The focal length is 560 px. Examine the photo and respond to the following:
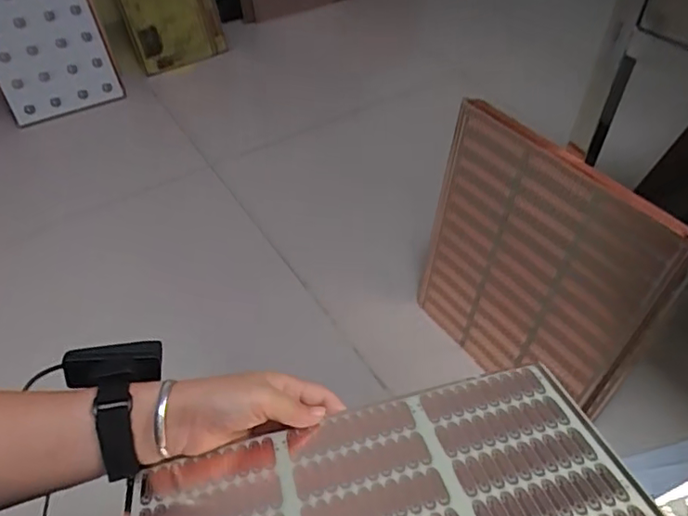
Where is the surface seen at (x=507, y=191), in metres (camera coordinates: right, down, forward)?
(0.234, -0.095, 0.797)

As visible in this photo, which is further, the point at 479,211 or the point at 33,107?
the point at 33,107

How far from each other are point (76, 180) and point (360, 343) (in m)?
1.044

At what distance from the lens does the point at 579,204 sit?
0.704 meters

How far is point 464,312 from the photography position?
39.01 inches

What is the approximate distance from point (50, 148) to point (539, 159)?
4.550 ft

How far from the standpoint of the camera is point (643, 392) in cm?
109.5

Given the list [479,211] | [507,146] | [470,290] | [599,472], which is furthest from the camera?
[470,290]

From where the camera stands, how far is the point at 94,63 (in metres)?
1.487

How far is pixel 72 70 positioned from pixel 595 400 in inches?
56.78

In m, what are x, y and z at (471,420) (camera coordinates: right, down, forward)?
(0.100, 0.128, 0.436)

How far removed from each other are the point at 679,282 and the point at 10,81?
158.5 cm

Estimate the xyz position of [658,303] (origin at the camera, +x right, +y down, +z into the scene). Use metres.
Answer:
(0.377, 0.054, 0.662)

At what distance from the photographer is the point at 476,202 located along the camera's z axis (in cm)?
85.8

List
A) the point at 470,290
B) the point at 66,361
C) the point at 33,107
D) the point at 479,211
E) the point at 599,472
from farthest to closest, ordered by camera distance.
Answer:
the point at 33,107 → the point at 470,290 → the point at 479,211 → the point at 66,361 → the point at 599,472

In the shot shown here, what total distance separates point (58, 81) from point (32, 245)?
503 mm

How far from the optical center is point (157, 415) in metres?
0.420

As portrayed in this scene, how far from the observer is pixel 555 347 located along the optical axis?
82.8 cm

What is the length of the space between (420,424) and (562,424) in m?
0.107

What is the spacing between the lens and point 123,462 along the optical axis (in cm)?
40.6

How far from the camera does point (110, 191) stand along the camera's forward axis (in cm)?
164.1
